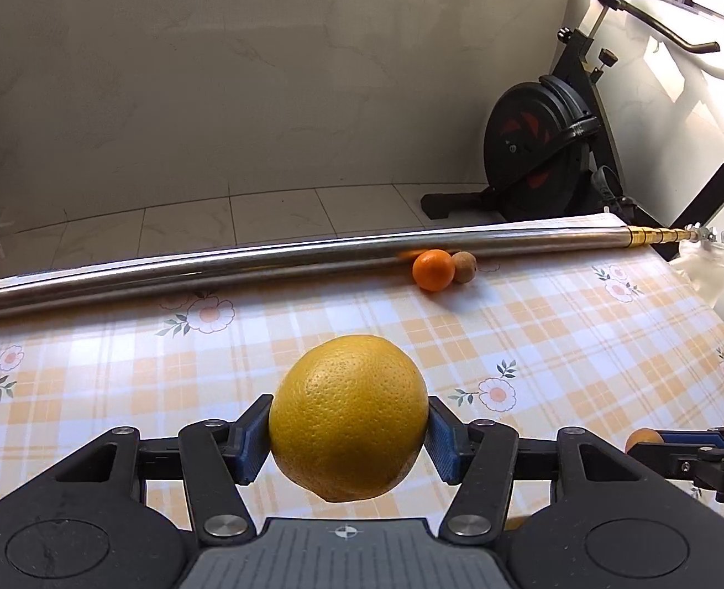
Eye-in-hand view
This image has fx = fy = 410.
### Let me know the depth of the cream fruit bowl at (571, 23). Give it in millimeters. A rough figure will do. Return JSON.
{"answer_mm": null}

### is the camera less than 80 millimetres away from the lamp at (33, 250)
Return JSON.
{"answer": null}

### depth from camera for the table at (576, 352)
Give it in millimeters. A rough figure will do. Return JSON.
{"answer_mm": 332}

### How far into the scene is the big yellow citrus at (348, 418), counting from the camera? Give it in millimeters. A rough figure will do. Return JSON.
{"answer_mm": 106}

